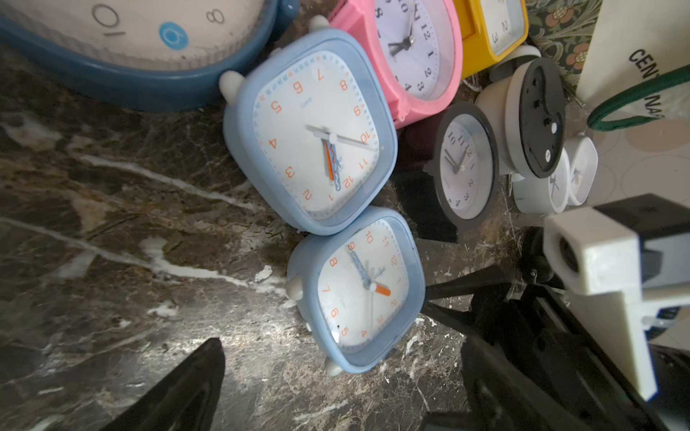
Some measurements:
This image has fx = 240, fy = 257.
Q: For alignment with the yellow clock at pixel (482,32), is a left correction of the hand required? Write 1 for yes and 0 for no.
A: 0
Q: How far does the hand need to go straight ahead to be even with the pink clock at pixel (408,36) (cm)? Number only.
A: 15.3
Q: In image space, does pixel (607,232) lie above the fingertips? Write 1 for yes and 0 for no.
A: 1
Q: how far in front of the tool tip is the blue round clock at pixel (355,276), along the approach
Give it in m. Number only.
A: 0.065
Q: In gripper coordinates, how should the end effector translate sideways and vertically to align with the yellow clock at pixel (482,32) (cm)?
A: right: 12.4 / up: 12.7
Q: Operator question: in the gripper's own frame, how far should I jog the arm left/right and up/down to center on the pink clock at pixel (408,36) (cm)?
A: right: 4.9 / up: 11.8
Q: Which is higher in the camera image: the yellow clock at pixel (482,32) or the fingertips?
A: the yellow clock at pixel (482,32)
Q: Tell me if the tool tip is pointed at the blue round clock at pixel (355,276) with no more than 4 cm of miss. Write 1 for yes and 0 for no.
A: 1
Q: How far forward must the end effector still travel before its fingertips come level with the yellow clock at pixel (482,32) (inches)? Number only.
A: 7.7
